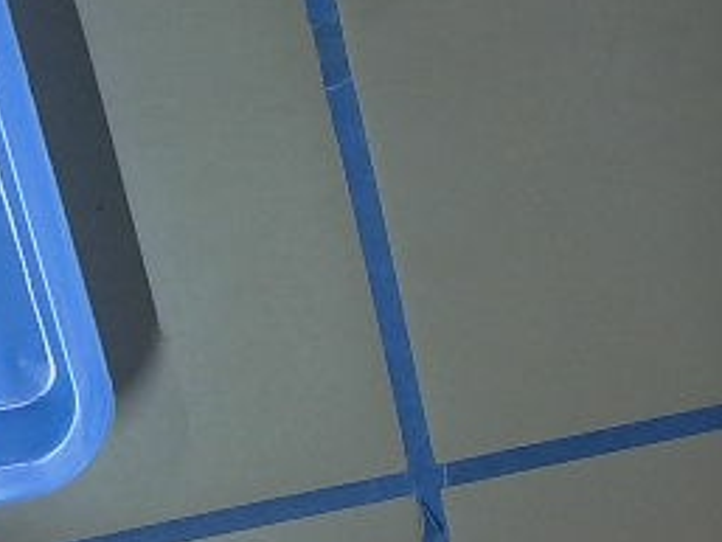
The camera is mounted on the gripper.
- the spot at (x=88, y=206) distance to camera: 18.3 inches
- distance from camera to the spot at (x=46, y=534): 19.9 inches
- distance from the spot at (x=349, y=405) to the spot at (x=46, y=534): 4.9 inches
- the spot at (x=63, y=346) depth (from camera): 17.5 inches
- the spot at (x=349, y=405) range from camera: 19.4 inches
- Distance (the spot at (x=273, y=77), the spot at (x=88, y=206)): 3.2 inches
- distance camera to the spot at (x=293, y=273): 18.7 inches
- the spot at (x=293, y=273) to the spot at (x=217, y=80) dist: 3.0 inches
